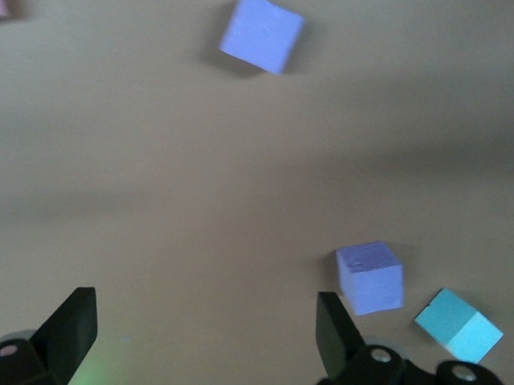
**Question:** What move in the plane normal to the approach direction makes the tool tip face the purple cube at (262, 32) head-on?
**Answer:** Right: 4.0 centimetres, up: 17.1 centimetres

**Question:** Checking: how far is the purple cube at (262, 32) from my camera right now?
**Answer:** Around 34.7 centimetres

**Question:** The purple block at (370, 270) closer than 19 centimetres to the fingertips?
**Answer:** No

